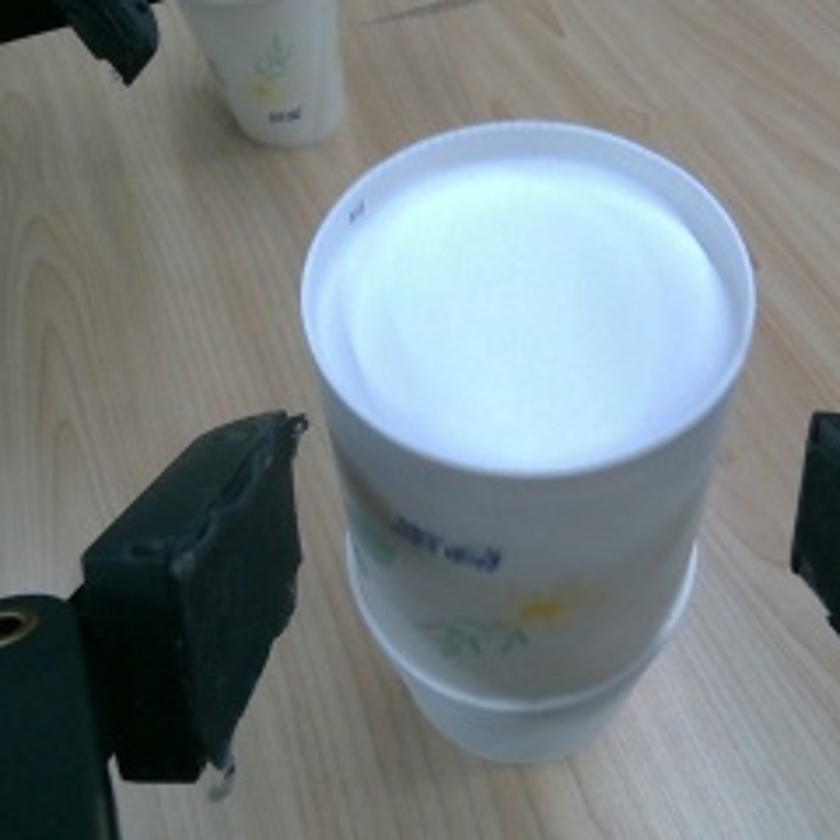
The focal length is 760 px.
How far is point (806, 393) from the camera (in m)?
0.29
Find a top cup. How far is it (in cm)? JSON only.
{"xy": [523, 404], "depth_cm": 9.2}
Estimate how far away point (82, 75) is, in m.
0.40
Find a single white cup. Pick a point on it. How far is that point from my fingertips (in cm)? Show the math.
Where the fingertips would meet: at (545, 463), depth ≈ 11.2 cm
Single white cup: at (267, 68), depth ≈ 32.1 cm
Forward = object depth - fingertip depth = 32.1 - 11.2 = 20.9 cm
Right of the fingertips ≈ -10.1 cm
Down from the fingertips ≈ -15.5 cm
Distance = √(forward² + right² + down²) = √(20.9² + (-10.1)² + (-15.5)²) = 27.9 cm
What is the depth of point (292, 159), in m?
0.36
